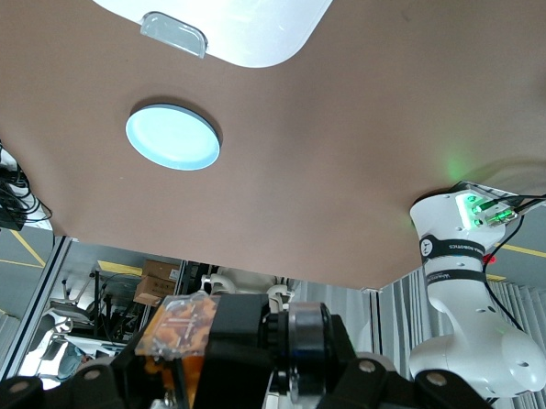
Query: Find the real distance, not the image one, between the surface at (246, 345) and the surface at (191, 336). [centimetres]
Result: 2.0cm
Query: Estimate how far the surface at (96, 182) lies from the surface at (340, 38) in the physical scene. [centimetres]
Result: 70.6cm
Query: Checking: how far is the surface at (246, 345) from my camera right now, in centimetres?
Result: 11.8cm
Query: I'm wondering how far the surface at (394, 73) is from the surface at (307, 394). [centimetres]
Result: 53.4cm
